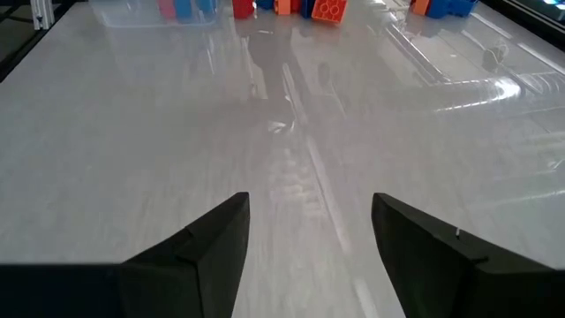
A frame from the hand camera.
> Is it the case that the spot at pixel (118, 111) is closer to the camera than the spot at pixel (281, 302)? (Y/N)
N
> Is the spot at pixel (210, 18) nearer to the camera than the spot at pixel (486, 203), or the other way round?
the spot at pixel (486, 203)
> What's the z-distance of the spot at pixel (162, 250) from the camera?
approx. 2.5 inches
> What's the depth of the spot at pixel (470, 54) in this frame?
approx. 15.3 inches
